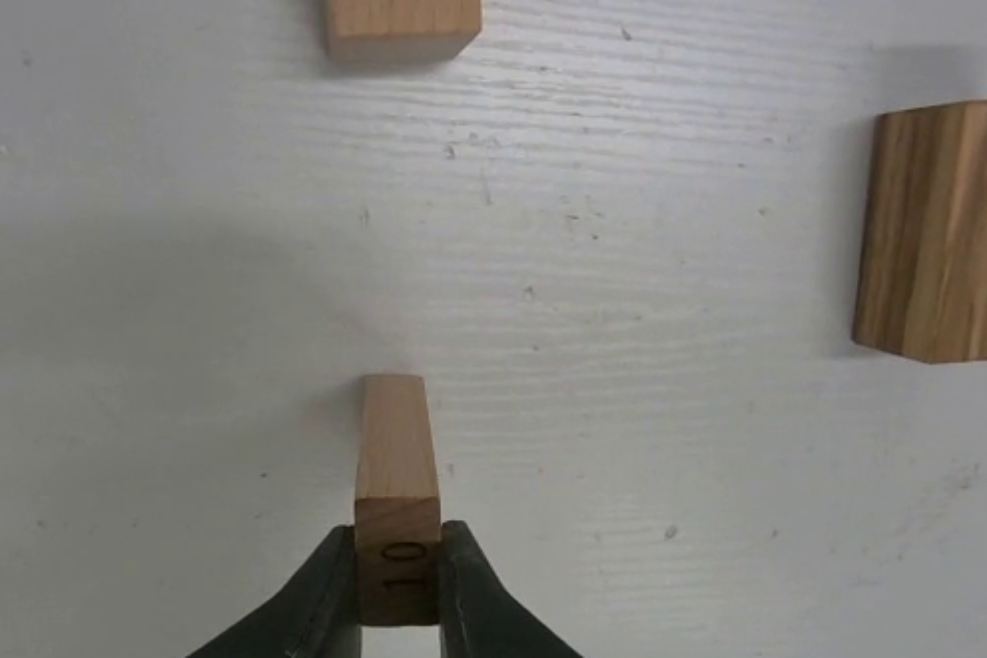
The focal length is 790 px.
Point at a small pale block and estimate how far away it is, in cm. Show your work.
Pixel: (393, 4)
Endpoints: (326, 7), (479, 7)
Size in the image = 479 - 326 = 153 px
Actual size ≈ 3.0 cm
Distance from the camera = focal length × actual size / size in the image = 790 × 3.0 / 153 = 15.5 cm
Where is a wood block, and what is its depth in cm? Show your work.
Pixel: (970, 174)
Endpoints: (948, 362), (976, 102)
Size in the image = √((976 - 948)² + (362 - 102)²) = 262 px
Actual size ≈ 5.9 cm
Distance from the camera = focal length × actual size / size in the image = 790 × 5.9 / 262 = 17.8 cm
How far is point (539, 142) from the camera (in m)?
0.190
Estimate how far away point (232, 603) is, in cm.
21.6
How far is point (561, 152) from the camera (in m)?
0.191
